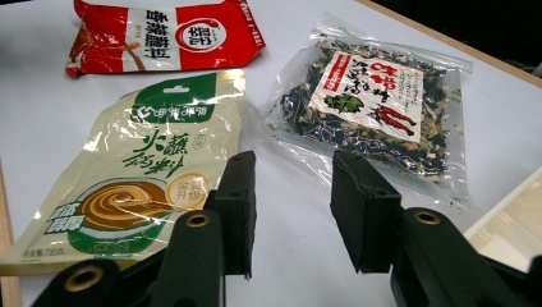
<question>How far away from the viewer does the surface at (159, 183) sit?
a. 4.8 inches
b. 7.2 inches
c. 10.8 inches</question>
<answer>b.</answer>
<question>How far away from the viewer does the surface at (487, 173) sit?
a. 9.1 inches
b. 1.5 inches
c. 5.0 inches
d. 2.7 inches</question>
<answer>a.</answer>
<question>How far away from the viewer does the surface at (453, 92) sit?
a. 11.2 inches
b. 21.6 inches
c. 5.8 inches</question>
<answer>a.</answer>
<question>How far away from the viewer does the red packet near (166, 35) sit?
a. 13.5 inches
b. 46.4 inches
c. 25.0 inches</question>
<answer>a.</answer>
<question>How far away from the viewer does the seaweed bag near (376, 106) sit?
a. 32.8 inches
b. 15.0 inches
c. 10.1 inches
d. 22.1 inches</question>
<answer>c.</answer>
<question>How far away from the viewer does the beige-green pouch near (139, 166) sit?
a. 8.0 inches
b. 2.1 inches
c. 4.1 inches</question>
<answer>a.</answer>
